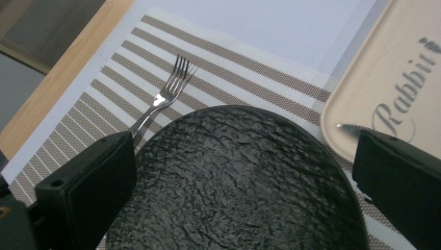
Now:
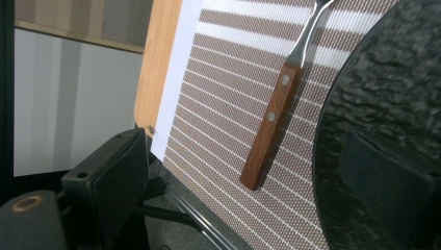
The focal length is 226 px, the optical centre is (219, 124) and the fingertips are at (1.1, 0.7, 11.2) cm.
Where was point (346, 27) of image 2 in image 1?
[162, 124]
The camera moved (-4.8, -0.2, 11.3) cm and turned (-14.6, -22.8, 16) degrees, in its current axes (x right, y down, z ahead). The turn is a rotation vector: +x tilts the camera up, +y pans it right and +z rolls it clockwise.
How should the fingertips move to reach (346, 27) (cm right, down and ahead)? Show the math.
In image 1: (162, 124)
Lens distortion: small
With the camera's turn undone = (162, 124) rotated by (14.6, 22.8, -16) degrees = (246, 69)
Disparity in x = 246 - 346 = -100 px
Pixels from centre = 246 - 219 = 27 px
Depth = (focal length · move right - pixels from centre · move ahead) / disparity = (226 · (-4.8) - 27 · 11.3) / (-100) = (-1084.8 - 305.1) / (-100) = -1389.9 / (-100) = 13.9 cm
Right of the camera ≈ 8.0 cm
Down from the camera ≈ -6.0 cm
Offset = (right, down, depth) - fingertips = (8.0, -6.0, 13.9) - (1.1, 0.7, 11.2) = (6.9, -6.7, 2.7) cm
Would the fingertips close on that exact spot? no
